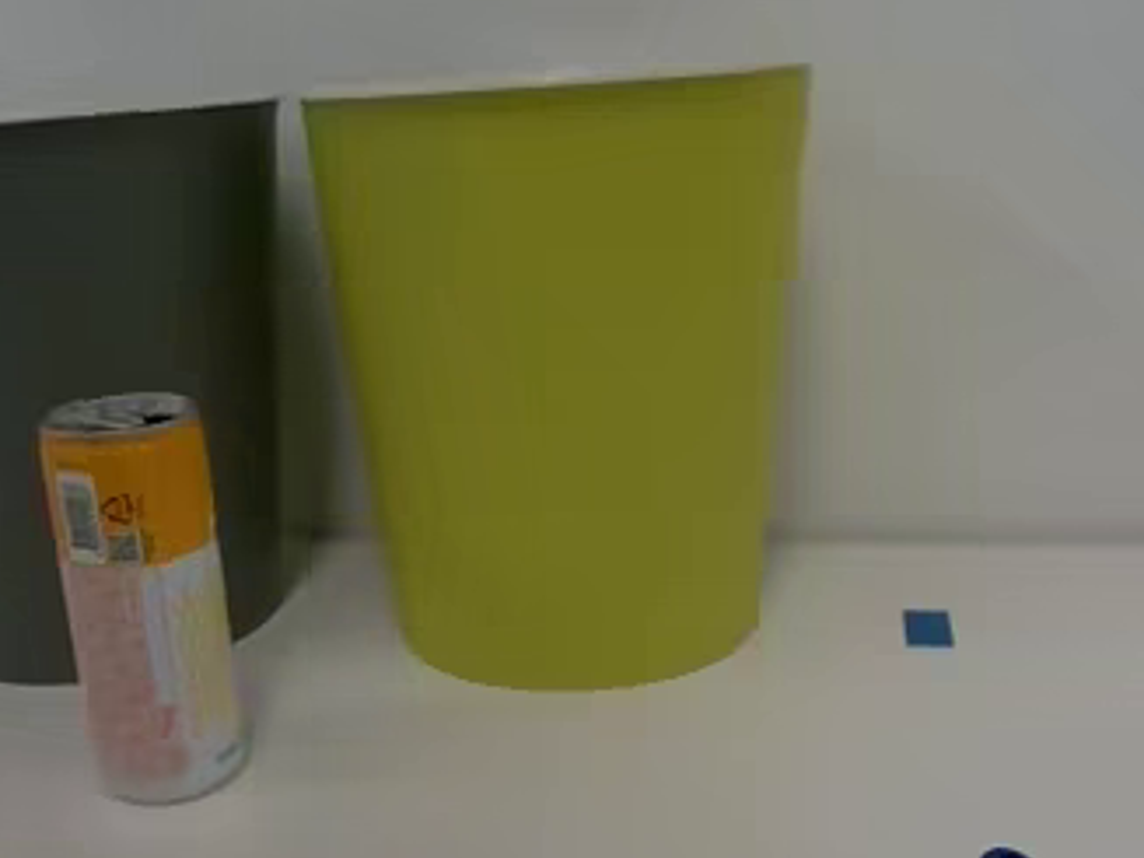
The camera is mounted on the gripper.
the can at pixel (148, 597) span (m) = 0.140
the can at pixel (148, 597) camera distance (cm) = 44.7
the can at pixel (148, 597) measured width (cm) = 5.1
